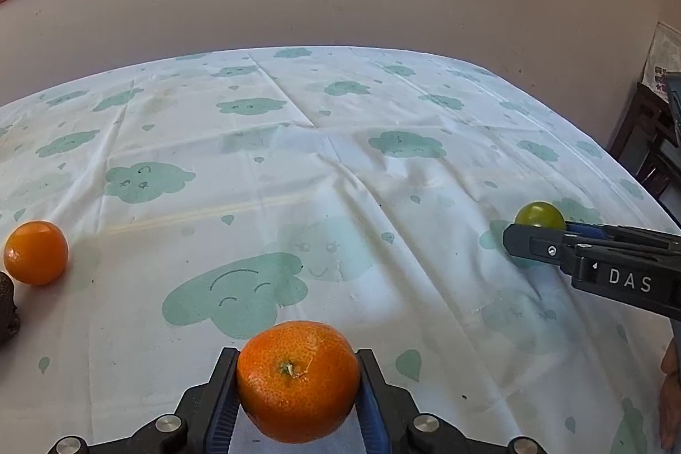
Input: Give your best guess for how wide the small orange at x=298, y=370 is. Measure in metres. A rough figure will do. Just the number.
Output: 0.04
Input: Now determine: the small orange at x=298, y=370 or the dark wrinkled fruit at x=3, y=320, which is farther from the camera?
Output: dark wrinkled fruit
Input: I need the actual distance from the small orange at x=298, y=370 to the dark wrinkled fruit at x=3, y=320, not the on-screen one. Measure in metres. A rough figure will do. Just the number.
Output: 0.14
